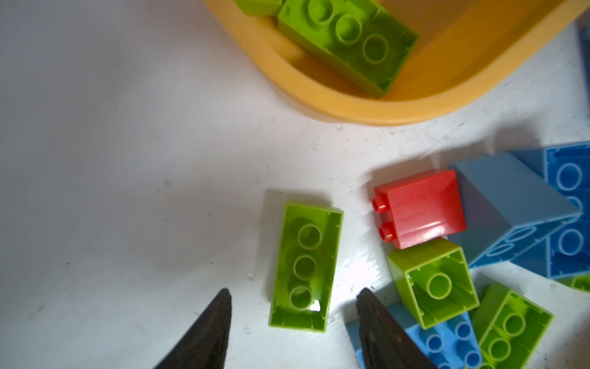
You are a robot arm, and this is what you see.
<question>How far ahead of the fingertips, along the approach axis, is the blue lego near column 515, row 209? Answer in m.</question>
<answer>About 0.014 m</answer>
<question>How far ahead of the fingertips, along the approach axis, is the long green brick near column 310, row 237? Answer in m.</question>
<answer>About 0.028 m</answer>
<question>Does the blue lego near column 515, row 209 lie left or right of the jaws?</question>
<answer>Right</answer>
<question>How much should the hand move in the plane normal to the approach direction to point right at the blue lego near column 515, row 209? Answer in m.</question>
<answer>Right 0.099 m and up 0.035 m</answer>
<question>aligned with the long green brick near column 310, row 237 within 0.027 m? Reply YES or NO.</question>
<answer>YES</answer>
